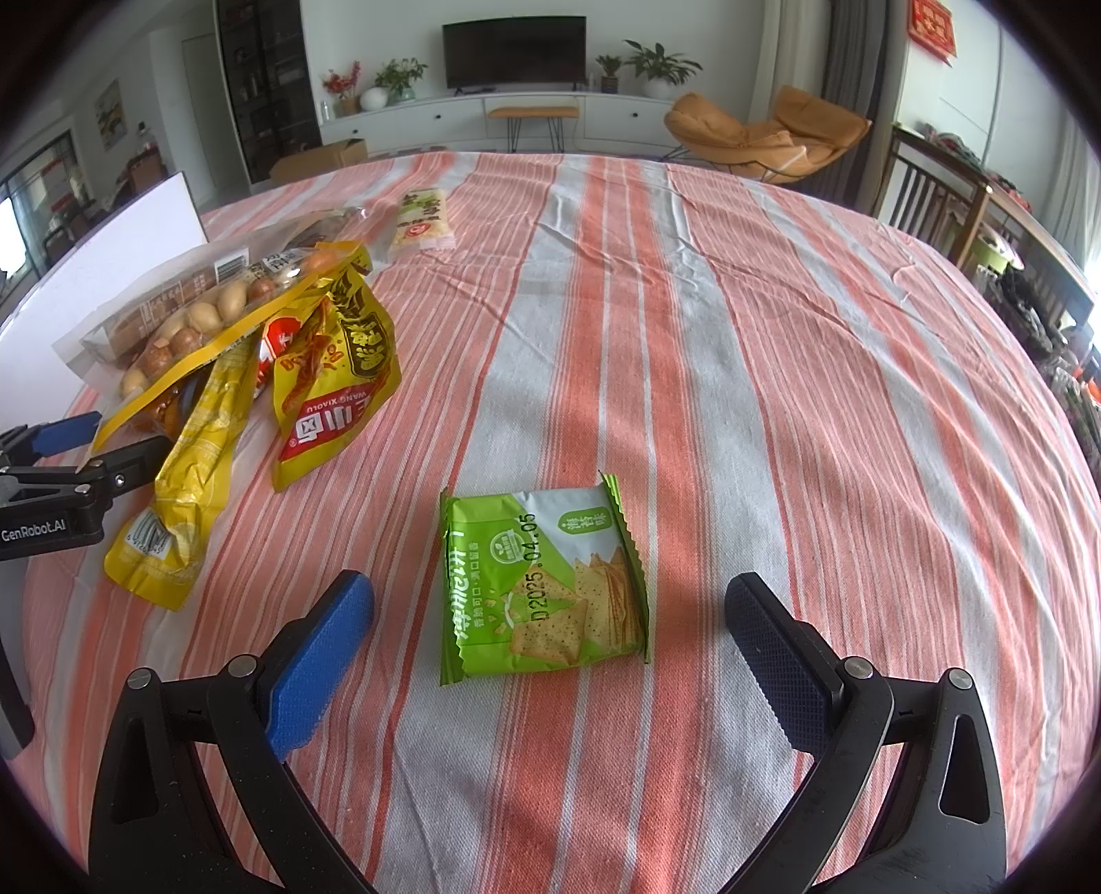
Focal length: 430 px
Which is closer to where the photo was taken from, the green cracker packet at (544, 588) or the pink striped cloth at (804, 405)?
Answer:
The green cracker packet
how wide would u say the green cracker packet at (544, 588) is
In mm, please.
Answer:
51 millimeters
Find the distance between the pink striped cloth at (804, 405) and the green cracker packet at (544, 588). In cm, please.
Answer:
13.4 centimeters
